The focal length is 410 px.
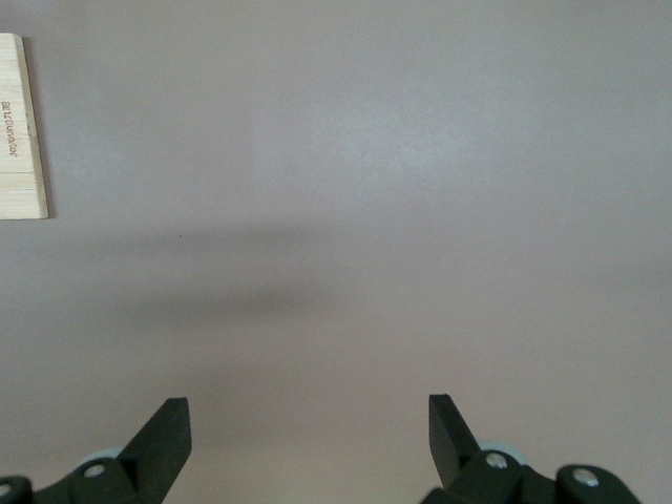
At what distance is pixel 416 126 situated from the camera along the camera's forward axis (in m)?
0.56

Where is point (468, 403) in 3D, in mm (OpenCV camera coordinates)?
(204, 235, 633)

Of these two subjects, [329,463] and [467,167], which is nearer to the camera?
[467,167]

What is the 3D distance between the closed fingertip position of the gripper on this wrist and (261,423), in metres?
0.52

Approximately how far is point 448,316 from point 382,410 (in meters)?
0.18

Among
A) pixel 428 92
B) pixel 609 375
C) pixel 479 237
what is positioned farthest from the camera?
pixel 609 375

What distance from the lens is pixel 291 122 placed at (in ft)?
1.81

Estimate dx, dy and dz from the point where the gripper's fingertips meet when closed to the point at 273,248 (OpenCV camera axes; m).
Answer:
(-0.082, -0.067, 0.420)

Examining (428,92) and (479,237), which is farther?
(479,237)

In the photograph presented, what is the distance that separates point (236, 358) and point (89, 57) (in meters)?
0.46

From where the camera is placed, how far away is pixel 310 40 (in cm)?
53.4

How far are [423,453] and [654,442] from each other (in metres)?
0.37

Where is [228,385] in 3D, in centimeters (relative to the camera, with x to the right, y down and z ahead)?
(-16.8, 20.2, 61.9)

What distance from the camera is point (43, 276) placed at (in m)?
0.58

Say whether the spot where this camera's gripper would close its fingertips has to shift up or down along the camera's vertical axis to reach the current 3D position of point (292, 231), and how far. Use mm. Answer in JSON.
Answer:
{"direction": "up", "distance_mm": 91}

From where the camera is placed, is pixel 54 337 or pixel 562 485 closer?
pixel 562 485

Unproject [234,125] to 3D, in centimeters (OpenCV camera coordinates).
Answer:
(-14.2, -17.5, 55.2)

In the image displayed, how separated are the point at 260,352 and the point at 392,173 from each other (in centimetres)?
32.6

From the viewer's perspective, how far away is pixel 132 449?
0.11 meters

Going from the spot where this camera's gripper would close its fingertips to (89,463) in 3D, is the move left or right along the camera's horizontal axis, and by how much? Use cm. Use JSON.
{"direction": "left", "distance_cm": 5.9}

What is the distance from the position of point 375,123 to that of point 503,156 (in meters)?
0.19

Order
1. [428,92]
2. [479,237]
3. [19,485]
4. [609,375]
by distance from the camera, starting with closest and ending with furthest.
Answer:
[19,485] < [428,92] < [479,237] < [609,375]

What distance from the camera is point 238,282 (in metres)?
0.59

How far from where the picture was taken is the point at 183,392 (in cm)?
61.9

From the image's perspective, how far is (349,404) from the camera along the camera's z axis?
2.063ft

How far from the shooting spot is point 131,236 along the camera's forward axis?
576 mm

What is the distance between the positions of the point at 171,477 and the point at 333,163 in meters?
0.48
